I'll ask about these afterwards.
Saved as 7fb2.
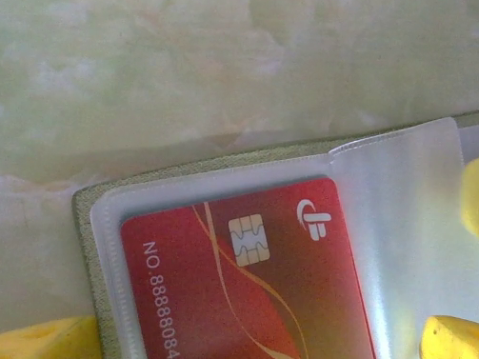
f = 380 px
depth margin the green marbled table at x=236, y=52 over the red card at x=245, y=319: 0.025 m
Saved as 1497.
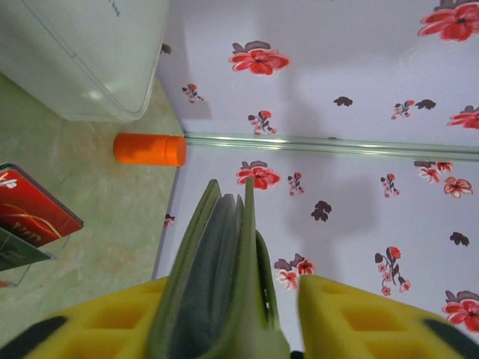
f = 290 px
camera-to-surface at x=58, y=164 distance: 0.366 m
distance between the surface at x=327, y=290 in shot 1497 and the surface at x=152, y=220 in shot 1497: 0.622 m
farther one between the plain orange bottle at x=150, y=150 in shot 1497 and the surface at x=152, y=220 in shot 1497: the surface at x=152, y=220 in shot 1497
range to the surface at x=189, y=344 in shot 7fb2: 0.084 m
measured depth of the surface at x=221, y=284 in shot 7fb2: 0.087 m
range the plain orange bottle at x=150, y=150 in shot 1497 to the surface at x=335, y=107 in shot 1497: 0.454 m
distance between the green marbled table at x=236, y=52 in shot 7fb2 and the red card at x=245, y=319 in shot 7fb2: 0.074 m
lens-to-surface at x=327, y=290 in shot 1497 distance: 0.079 m
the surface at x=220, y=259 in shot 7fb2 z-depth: 0.087 m
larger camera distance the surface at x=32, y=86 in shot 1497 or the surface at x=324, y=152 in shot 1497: the surface at x=324, y=152 in shot 1497
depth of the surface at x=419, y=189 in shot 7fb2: 0.103 m
